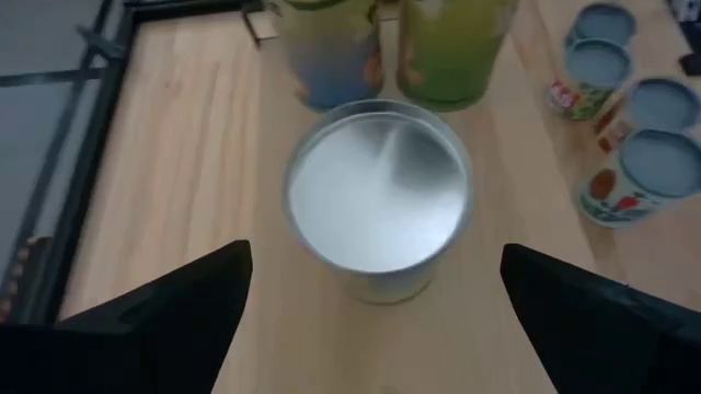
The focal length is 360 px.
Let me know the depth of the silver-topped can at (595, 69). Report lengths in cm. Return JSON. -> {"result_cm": 35.6}
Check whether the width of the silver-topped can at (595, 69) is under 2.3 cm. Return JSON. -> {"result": false}
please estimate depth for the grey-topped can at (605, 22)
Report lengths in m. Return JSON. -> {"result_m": 0.407}
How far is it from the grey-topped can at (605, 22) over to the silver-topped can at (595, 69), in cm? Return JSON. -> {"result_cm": 10.1}
